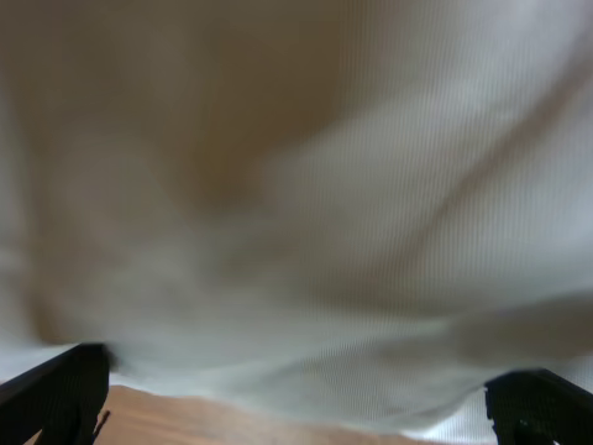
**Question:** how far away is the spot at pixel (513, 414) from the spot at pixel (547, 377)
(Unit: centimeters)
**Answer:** Approximately 1.4 centimeters.

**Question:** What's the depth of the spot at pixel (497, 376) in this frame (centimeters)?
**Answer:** Approximately 9.1 centimeters.

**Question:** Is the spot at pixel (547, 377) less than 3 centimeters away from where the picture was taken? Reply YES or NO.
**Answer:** NO.

